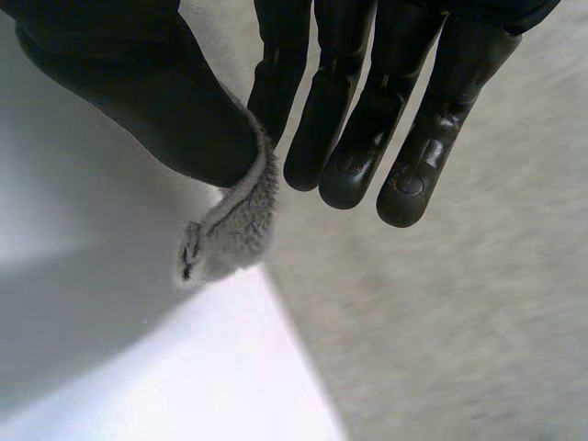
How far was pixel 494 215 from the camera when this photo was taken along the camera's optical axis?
0.523 m

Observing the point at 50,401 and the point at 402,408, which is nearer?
the point at 50,401

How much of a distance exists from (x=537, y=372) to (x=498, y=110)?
1.254 feet

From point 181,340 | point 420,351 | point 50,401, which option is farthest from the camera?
point 420,351

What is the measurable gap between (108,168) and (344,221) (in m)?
0.344

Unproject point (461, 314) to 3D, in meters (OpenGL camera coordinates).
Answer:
(0.257, -0.146, -0.541)

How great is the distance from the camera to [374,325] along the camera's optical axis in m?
0.576

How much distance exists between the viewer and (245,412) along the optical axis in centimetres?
43.5

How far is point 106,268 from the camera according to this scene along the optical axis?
0.361m

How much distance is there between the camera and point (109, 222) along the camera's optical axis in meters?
0.384

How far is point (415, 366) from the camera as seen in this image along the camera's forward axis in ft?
1.848

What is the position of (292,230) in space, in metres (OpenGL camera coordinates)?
(0.003, -0.021, -0.602)

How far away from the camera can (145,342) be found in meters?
0.366

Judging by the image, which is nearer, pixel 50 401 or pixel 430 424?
pixel 50 401

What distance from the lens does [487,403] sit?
539 millimetres

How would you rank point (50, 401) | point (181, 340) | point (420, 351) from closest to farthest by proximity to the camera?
1. point (50, 401)
2. point (181, 340)
3. point (420, 351)

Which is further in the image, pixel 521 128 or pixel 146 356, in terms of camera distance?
pixel 521 128

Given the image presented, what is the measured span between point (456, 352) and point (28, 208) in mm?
576

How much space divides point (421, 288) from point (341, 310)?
0.130 m

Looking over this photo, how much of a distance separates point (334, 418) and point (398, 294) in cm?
23.5

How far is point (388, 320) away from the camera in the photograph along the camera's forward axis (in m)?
0.570

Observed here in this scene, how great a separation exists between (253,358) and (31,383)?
26.8 cm

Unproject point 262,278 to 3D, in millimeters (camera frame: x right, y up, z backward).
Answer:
(-47, -102, -600)
